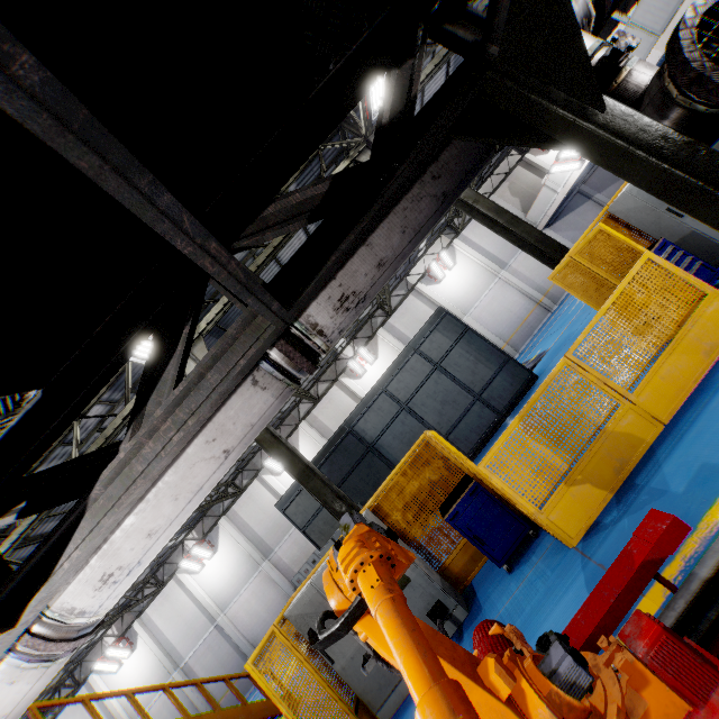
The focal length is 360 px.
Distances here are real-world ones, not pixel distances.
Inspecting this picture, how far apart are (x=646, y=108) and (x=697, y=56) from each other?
357 millimetres

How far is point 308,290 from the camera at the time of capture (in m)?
1.89

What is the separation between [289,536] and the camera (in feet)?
73.8

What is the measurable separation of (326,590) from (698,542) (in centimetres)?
338

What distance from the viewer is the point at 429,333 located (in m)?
14.0

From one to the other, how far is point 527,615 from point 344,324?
462 centimetres

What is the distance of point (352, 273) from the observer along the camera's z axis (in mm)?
2074

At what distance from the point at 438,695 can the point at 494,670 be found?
39.1 inches

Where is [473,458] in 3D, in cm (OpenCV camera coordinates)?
(412, 359, 1298)

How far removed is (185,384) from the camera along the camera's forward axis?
1.86 meters

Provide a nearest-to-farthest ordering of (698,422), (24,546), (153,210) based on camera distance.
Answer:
(153,210) < (698,422) < (24,546)

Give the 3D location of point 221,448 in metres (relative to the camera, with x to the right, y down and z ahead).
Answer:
(-0.78, 0.50, 2.03)

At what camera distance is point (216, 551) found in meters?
22.8

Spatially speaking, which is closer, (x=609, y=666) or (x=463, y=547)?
(x=609, y=666)

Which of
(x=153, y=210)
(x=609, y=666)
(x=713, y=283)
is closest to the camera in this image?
(x=153, y=210)

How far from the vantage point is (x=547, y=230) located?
2398 cm

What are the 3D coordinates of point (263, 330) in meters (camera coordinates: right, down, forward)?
(-0.51, -0.15, 1.91)

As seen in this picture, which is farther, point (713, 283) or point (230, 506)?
point (230, 506)

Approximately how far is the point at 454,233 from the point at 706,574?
2516 centimetres

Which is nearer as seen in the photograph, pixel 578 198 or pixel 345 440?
pixel 345 440

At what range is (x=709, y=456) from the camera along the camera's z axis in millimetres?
3719

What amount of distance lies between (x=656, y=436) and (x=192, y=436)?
18.3 feet

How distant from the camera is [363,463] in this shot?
530 inches
